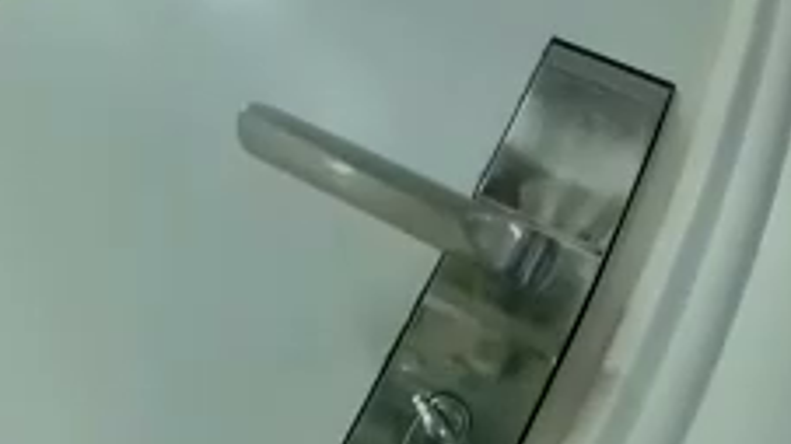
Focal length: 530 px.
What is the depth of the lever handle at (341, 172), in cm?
20.6
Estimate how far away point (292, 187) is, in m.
0.271
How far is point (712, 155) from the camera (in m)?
0.207
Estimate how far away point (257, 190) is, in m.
0.273
